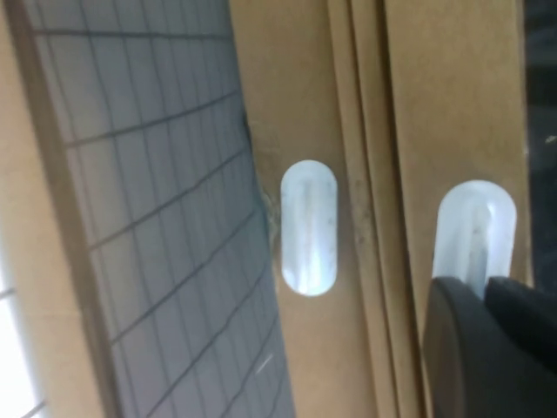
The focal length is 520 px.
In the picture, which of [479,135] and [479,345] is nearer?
[479,345]

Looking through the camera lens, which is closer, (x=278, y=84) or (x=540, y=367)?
(x=540, y=367)

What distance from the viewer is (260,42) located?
0.142 m

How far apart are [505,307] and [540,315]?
0.011 meters

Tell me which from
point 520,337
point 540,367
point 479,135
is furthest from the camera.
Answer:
point 479,135

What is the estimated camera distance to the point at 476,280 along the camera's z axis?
0.119m

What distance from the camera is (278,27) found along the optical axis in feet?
0.459

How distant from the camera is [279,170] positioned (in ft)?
0.484

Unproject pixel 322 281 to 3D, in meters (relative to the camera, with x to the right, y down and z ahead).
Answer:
(0.015, 0.019, 0.150)

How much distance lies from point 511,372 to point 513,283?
38 mm

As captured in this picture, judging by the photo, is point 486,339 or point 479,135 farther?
point 479,135

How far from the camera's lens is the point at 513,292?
0.340ft

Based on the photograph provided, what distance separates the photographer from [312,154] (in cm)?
14.4

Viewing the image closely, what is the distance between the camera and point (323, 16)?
0.446 feet

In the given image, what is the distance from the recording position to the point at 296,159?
146mm

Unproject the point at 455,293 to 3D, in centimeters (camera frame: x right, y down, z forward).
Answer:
(3.6, 1.5, 10.3)

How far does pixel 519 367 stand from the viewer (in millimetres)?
77

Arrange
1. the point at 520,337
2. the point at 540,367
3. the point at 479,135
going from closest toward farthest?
the point at 540,367
the point at 520,337
the point at 479,135

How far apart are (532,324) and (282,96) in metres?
0.084

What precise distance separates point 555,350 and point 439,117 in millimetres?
60

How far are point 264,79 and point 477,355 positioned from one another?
0.304 feet

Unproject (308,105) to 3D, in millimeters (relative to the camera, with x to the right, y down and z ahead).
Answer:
(10, -30, 142)

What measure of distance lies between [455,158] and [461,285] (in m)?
0.034
